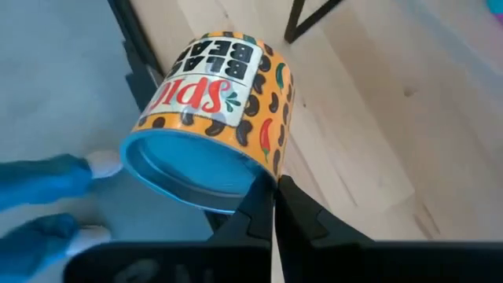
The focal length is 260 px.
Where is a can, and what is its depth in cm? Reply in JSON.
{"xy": [234, 130], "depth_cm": 8.7}
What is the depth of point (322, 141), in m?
0.289
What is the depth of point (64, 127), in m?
1.048
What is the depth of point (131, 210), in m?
1.031
